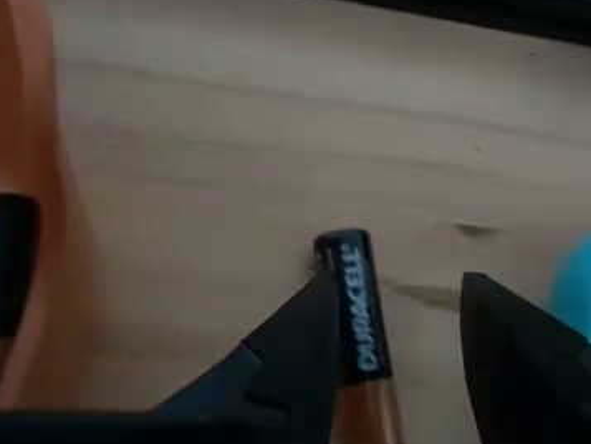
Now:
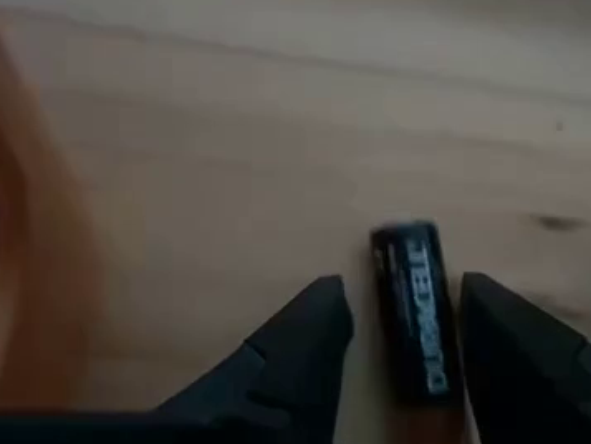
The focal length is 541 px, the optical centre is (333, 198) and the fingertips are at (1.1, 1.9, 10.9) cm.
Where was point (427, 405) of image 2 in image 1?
[361, 382]
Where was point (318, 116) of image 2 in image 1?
[279, 148]
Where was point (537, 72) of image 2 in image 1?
[461, 105]
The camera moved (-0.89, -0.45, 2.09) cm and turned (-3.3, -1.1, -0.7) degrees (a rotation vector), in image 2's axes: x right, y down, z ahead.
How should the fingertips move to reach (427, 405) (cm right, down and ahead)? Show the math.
In image 1: (361, 382)
Lens distortion: small
With the camera's turn undone = (361, 382) rotated by (3.3, 1.1, 0.7) degrees = (369, 348)
Disparity in x = 369 - 427 = -58 px
Pixels from centre = 369 - 333 = 36 px
Depth = (focal length * move right - pixels from centre * move ahead) / disparity = (541 * (-0.89) - 36 * 2.09) / (-58) = (-481.49 - 75.24) / (-58) = -556.73 / (-58) = 9.6 cm
Right of the camera = (x - centre x) * depth / focal length = (427 - 333) * 9.6 / 541 = 1.7 cm
Down from the camera = (y - centre y) * depth / focal length = (405 - 198) * 9.6 / 541 = 3.7 cm
Offset = (right, down, depth) - fingertips = (1.7, 3.7, 9.6) - (1.1, 1.9, 10.9) = (0.6, 1.8, -1.3) cm
If I closed now, would that point be between the fingertips? maybe
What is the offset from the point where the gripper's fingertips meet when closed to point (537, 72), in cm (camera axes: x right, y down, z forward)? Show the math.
In image 1: (461, 105)
Lens distortion: small
With the camera's turn undone = (461, 105) rotated by (3.3, 1.1, 0.7) degrees = (475, 74)
Disparity in x = 475 - 537 = -62 px
Pixels from centre = 475 - 333 = 142 px
Depth = (focal length * move right - pixels from centre * move ahead) / disparity = (541 * (-0.89) - 142 * 2.09) / (-62) = (-481.49 - 296.78) / (-62) = -778.27 / (-62) = 12.6 cm
Right of the camera = (x - centre x) * depth / focal length = (537 - 333) * 12.6 / 541 = 4.8 cm
Down from the camera = (y - centre y) * depth / focal length = (72 - 198) * 12.6 / 541 = -2.9 cm
Offset = (right, down, depth) - fingertips = (4.8, -2.9, 12.6) - (1.1, 1.9, 10.9) = (3.7, -4.8, 1.7) cm
If I closed now, would that point be between the fingertips? no
